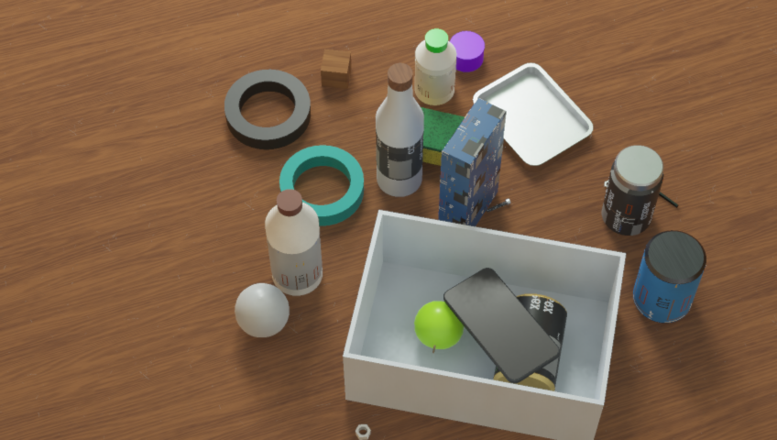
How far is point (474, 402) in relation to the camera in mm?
1772

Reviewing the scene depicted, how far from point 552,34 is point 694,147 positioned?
0.852ft

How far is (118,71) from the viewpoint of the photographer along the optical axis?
82.44 inches

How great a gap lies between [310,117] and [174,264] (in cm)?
28.0

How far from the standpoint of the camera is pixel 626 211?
1.902 metres

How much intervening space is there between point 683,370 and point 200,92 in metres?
0.748

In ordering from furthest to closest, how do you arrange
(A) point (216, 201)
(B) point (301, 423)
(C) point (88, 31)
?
1. (C) point (88, 31)
2. (A) point (216, 201)
3. (B) point (301, 423)

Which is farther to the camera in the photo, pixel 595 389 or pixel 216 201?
pixel 216 201

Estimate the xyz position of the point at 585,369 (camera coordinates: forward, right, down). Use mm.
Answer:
(1857, 241, 183)

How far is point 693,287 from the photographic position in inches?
71.76

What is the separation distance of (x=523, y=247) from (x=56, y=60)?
28.57 inches

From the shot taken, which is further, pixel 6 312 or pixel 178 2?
pixel 178 2

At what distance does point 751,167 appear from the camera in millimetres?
2011

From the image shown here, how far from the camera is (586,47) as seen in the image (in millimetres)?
2113

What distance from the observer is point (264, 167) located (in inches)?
79.23

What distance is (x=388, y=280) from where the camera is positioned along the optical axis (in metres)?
1.921

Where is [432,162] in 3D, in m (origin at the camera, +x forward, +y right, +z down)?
(2.010, 0.058, -0.076)
